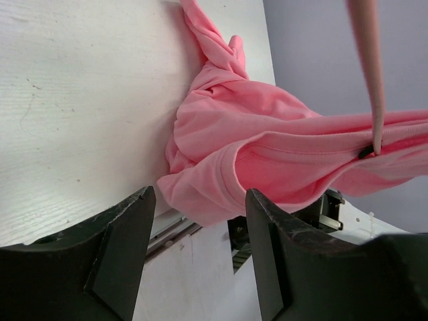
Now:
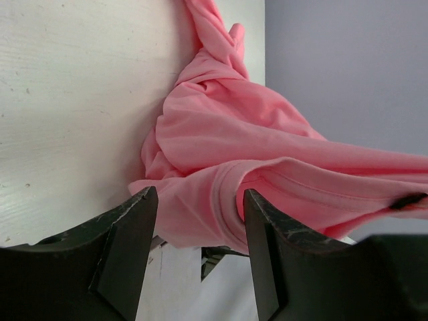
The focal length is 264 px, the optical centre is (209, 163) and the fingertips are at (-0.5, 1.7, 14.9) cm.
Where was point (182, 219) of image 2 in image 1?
[197, 200]
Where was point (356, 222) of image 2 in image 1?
[333, 174]
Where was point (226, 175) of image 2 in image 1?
[224, 155]
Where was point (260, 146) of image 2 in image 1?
[252, 128]
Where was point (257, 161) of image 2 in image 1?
[246, 139]
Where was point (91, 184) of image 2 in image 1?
[126, 184]
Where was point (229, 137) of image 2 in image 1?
[227, 126]
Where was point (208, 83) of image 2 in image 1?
[215, 88]
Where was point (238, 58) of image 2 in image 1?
[238, 63]
